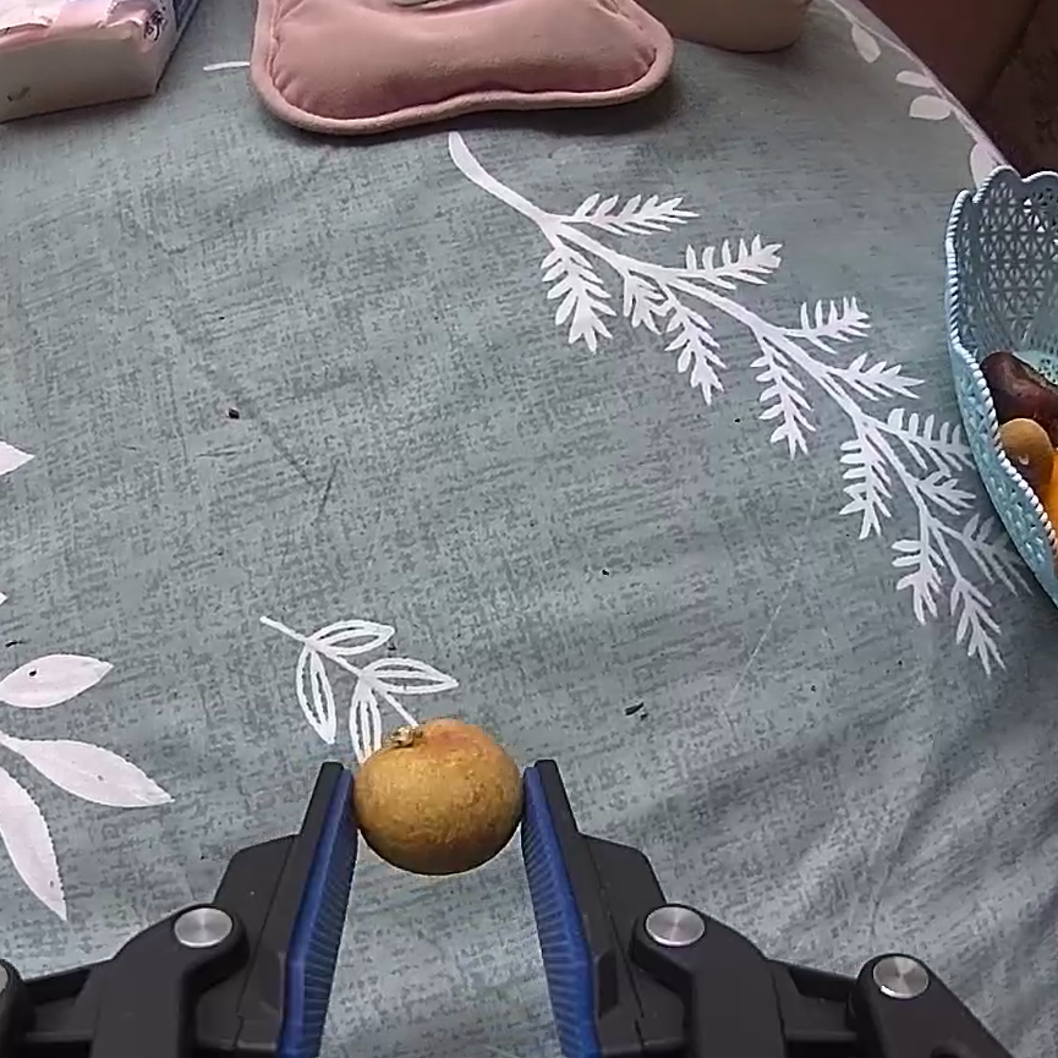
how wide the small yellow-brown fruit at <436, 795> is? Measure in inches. Somewhere near 1.0 in.
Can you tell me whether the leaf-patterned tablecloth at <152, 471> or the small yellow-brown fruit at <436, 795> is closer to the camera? The small yellow-brown fruit is the nearer one.
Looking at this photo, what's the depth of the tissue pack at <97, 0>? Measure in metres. The camera is 0.225 m from the tissue pack at <97, 0>.
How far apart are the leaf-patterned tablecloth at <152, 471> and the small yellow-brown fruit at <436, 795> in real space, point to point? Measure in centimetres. Straight line: 15.9 cm.
